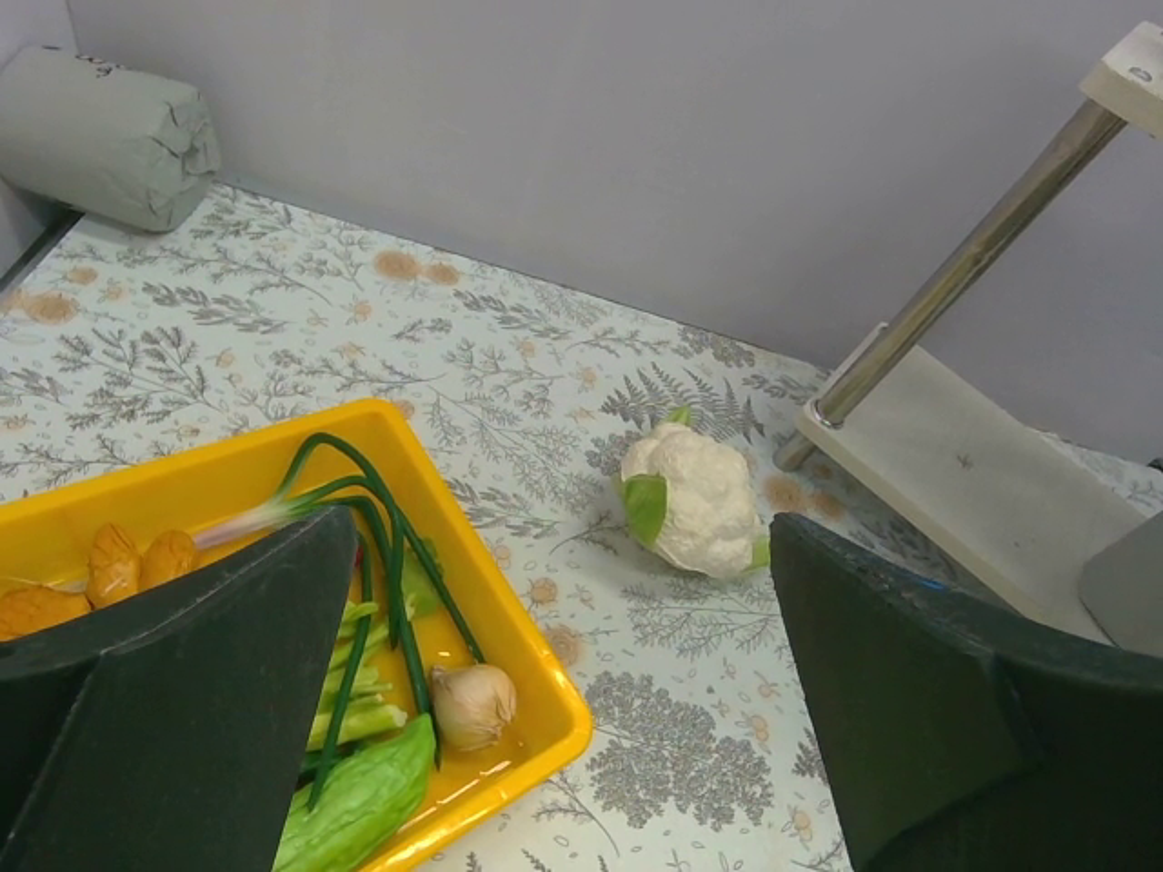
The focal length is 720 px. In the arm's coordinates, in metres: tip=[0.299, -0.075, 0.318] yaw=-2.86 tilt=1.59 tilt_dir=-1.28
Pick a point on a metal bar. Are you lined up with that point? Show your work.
Metal bar: at (1093, 128)
Spot straight below the gripper: (386, 817)
Error right in the picture ≈ 0.281 m
Error up in the picture ≈ 0.290 m
Picture right, in the arm's axes = (cos(yaw), sin(yaw)) = (cos(-2.86), sin(-2.86)) = (-0.961, -0.278)
Picture up, in the arm's axes = (-sin(yaw), cos(yaw)) = (0.278, -0.961)
Move = error right × picture right + error up × picture up = 0.281 × (-0.961, -0.278) + 0.290 × (0.278, -0.961) = (-0.189, -0.357) m
Goal = tip + move = (0.299, -0.075) + (-0.189, -0.357) = (0.110, -0.432) m
Length of the move = √((-0.189)² + (-0.357)²) = 0.404 m
Lined up (within 0.02 m)? 0.404 ≥ 0.02, so no
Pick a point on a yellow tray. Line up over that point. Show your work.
Yellow tray: at (188, 491)
Spot straight below the gripper: (386, 817)
Error right in the picture ≈ -0.137 m
Error up in the picture ≈ 0.152 m
Picture right, in the arm's axes = (cos(yaw), sin(yaw)) = (cos(-2.86), sin(-2.86)) = (-0.961, -0.278)
Picture up, in the arm's axes = (-sin(yaw), cos(yaw)) = (0.278, -0.961)
Move = error right × picture right + error up × picture up = -0.137 × (-0.961, -0.278) + 0.152 × (0.278, -0.961) = (0.174, -0.108) m
Goal = tip + move = (0.299, -0.075) + (0.174, -0.108) = (0.473, -0.183) m
Length of the move = √(0.174² + (-0.108)²) = 0.205 m
Lined up to begin with (within 0.02 m)? 0.205 ≥ 0.02, so no
